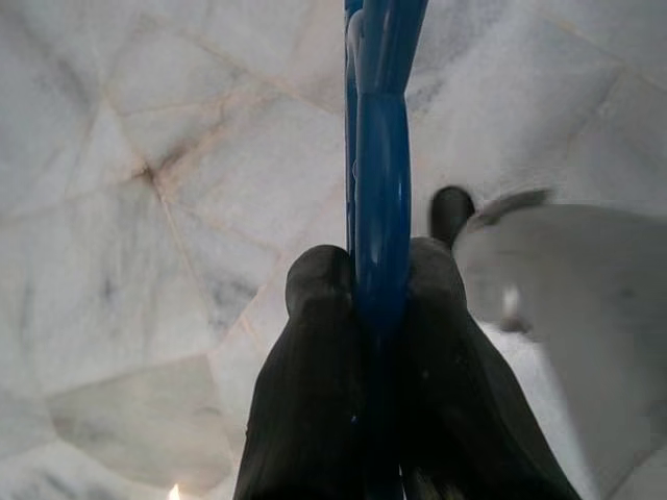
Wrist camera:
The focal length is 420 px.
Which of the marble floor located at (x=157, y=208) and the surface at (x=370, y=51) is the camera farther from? marble floor located at (x=157, y=208)
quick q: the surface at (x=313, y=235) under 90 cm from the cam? Yes.
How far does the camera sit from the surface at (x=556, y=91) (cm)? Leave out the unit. 56.3
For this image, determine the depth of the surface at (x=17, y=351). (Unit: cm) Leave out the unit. 76.9
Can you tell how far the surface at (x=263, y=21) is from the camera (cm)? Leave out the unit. 59.8
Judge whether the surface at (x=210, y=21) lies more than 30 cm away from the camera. Yes.
